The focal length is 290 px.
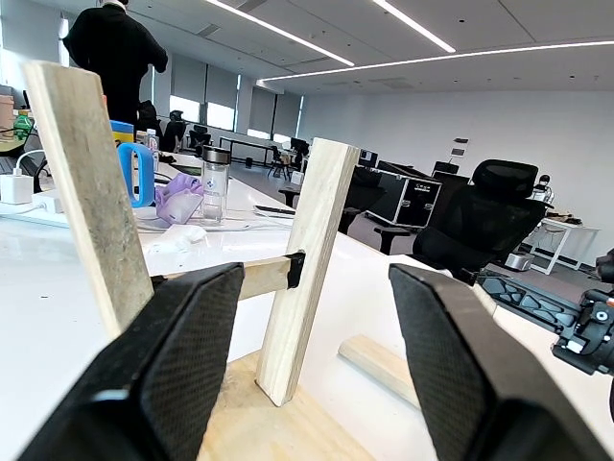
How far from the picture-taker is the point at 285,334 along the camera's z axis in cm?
24.0

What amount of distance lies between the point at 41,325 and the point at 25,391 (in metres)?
0.096

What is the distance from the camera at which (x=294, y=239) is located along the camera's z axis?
241mm

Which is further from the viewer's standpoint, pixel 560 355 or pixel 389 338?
pixel 389 338

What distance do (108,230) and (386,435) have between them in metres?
0.270

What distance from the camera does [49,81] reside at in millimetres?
96

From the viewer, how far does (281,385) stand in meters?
0.240

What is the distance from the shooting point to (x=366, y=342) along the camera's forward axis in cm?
35.0

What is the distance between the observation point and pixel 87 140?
108 mm

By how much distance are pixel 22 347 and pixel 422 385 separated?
366 millimetres

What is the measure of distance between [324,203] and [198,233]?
477 millimetres

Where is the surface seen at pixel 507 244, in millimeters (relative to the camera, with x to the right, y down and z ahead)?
(916, -30, 1378)

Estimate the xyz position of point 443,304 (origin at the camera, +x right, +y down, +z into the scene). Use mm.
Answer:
(30, 13, 68)

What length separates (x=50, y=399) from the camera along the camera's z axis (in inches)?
9.09

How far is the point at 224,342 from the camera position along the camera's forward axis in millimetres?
84

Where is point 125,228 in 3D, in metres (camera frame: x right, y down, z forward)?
(-0.081, -0.010, 0.125)

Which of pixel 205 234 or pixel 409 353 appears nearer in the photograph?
pixel 409 353

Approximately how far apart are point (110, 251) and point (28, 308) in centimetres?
31.6

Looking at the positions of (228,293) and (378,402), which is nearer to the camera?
(228,293)

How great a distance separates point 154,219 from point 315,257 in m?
0.596

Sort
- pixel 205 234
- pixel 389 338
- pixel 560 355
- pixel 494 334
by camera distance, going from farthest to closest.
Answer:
pixel 205 234 > pixel 389 338 > pixel 560 355 > pixel 494 334

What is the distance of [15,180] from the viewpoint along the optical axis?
0.531 meters

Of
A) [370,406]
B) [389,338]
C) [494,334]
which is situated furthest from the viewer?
[389,338]
